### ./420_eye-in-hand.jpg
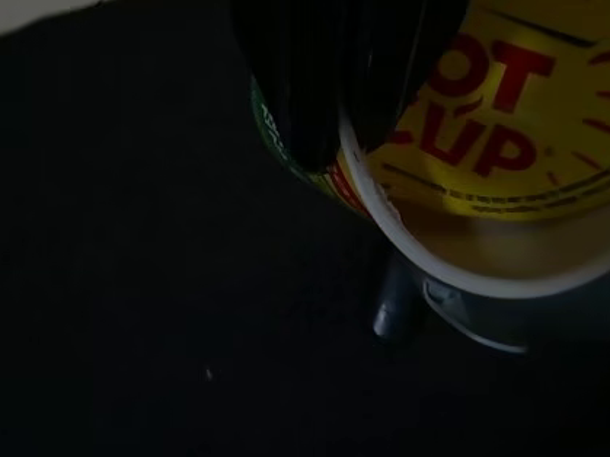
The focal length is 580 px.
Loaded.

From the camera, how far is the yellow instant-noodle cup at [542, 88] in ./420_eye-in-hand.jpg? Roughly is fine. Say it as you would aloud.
Five inches.
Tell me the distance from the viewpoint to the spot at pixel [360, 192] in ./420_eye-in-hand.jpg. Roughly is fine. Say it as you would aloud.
Four inches.
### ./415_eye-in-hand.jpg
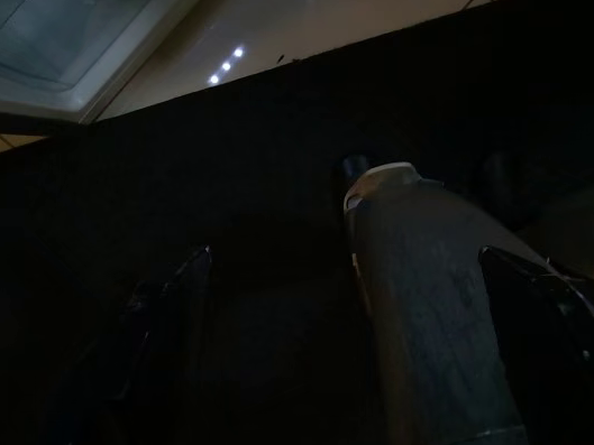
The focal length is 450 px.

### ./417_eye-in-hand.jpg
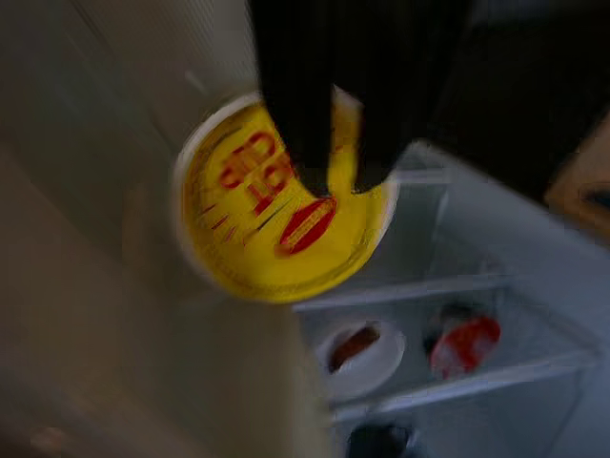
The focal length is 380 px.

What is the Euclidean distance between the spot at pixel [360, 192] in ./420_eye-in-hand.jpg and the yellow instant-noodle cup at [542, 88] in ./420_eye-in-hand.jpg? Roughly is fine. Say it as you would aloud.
Two inches.
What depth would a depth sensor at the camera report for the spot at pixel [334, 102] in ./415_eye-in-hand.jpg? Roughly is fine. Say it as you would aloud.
Twenty-three inches.
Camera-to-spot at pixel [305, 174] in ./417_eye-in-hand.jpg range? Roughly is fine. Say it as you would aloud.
Four inches.
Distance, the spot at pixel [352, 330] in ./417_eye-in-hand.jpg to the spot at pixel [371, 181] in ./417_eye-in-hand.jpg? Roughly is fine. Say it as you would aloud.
Twenty inches.
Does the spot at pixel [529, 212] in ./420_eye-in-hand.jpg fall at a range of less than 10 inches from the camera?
Yes.
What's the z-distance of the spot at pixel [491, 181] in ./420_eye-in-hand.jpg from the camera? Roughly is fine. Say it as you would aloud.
Five inches.
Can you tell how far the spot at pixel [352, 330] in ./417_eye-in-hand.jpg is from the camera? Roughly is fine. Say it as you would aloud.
Twenty-two inches.
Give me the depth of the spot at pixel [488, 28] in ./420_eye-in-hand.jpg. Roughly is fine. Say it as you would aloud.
Five inches.
